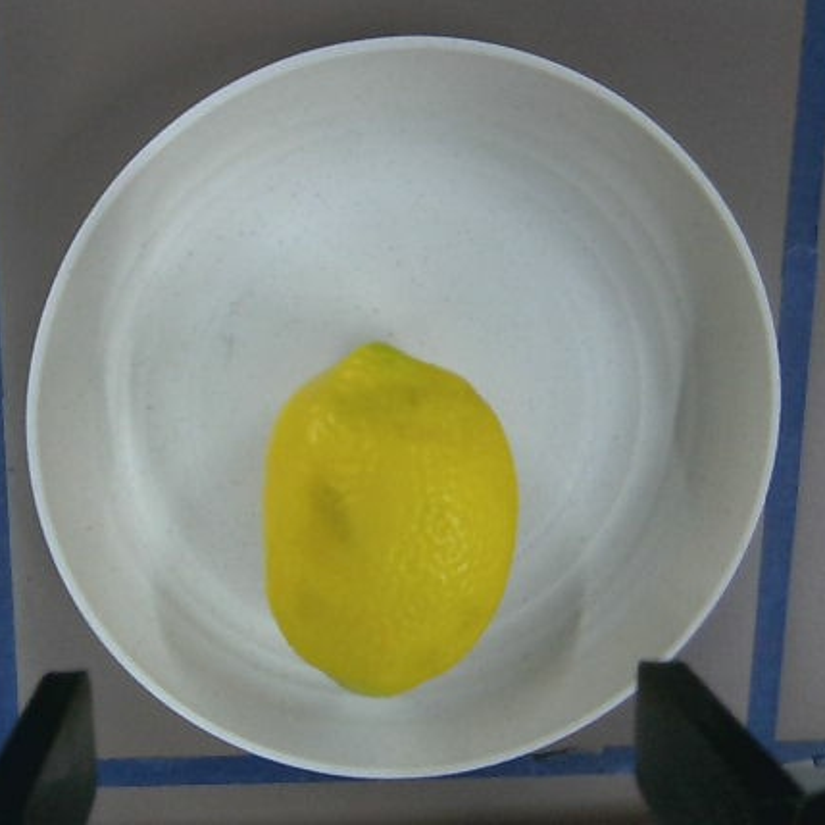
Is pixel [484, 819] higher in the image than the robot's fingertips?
no

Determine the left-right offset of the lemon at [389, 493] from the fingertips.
10 mm right

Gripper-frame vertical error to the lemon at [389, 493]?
24 mm up

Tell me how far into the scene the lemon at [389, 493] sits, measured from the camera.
roughly 203 mm

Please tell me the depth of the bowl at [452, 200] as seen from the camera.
roughly 247 mm

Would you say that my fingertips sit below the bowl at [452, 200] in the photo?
yes

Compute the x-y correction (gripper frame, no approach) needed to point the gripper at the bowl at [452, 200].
32 mm right, 94 mm up

